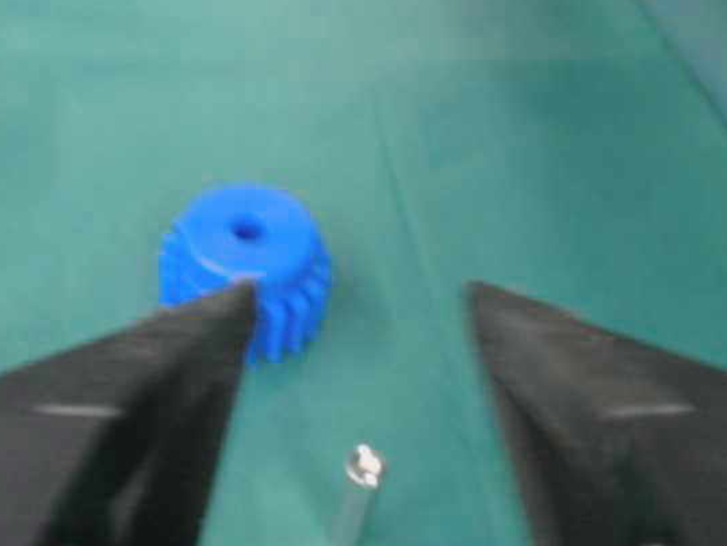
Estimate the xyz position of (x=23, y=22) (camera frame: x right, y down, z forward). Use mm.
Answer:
(-180, -133, 466)

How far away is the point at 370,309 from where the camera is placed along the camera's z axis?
366mm

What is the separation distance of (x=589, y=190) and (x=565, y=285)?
7.1 centimetres

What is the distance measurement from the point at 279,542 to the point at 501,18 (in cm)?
36.8

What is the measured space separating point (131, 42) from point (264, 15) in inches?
3.13

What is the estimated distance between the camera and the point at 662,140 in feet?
1.573

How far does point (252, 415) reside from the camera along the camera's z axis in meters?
0.323

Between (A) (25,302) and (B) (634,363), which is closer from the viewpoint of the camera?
(B) (634,363)

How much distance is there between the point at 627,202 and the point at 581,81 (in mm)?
101

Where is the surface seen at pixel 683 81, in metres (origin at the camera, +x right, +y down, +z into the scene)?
(0.190, -0.114, 0.522)

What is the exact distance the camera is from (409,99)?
0.470m

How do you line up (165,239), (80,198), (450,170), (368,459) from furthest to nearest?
(450,170), (80,198), (165,239), (368,459)

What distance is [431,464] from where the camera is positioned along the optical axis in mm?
320

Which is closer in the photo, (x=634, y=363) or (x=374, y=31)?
(x=634, y=363)

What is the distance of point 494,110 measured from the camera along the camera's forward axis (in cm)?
47.5

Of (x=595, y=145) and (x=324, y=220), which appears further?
(x=595, y=145)

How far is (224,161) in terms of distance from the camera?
0.415 metres

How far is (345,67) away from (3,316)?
23.2 centimetres

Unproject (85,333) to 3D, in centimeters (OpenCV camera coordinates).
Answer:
(-10.6, 2.3, 33.6)

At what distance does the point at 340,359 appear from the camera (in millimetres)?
346

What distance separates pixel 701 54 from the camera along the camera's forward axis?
526 mm

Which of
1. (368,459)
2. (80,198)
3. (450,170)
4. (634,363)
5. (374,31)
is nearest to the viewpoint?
(634,363)

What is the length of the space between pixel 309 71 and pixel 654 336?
0.745 feet
